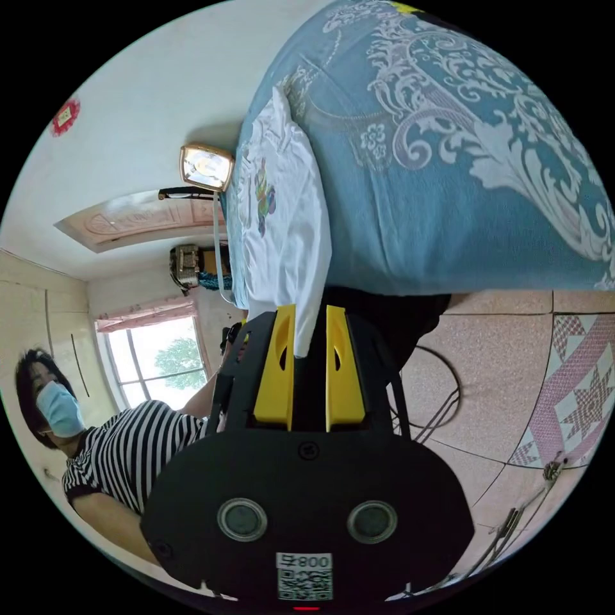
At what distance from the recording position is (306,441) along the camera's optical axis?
0.154 ft

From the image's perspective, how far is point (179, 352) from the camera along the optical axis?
340.7cm

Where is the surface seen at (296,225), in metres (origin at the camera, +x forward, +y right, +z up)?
(0.359, -0.028, 0.183)

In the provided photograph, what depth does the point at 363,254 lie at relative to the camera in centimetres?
24.4

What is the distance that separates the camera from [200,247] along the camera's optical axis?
276.0 cm

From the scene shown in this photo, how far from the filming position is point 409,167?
0.493ft

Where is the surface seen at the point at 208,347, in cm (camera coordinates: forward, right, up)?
(356.6, -224.4, -79.9)

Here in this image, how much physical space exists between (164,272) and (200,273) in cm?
115.3

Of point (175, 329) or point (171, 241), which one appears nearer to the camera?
point (171, 241)

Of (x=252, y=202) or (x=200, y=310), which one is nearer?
(x=252, y=202)

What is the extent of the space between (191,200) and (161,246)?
128.3 cm

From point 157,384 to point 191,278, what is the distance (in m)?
2.820

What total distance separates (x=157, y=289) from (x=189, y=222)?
182.1cm

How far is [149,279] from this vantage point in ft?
9.201

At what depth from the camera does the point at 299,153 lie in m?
0.324

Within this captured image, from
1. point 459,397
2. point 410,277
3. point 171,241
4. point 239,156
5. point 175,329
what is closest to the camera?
point 410,277

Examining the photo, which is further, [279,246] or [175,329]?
[175,329]

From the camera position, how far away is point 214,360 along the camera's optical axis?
362.7 centimetres

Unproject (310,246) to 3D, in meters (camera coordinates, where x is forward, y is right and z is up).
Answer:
(0.329, 0.001, 0.122)

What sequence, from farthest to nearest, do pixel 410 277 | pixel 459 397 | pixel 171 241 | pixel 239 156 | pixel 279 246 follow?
pixel 171 241 → pixel 239 156 → pixel 459 397 → pixel 279 246 → pixel 410 277

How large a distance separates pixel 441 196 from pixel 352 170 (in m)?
0.157

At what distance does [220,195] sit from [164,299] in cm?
286.8

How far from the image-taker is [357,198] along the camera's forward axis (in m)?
0.229
